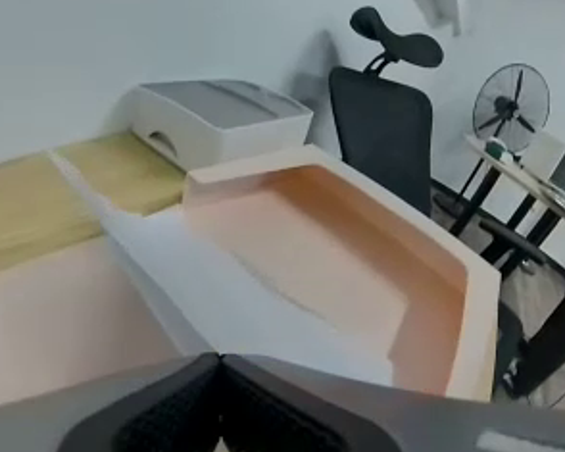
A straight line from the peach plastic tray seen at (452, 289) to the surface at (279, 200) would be 25.3 cm long.
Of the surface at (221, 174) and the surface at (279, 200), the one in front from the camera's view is the surface at (221, 174).
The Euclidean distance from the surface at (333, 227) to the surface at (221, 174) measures 16.5 cm.
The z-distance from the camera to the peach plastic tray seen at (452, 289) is 35.4 cm.
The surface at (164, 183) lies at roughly 36.9 cm from the camera.
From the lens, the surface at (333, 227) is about 39.0 cm away.
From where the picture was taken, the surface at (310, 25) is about 72.0 cm away.
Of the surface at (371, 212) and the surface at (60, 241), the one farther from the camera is the surface at (371, 212).
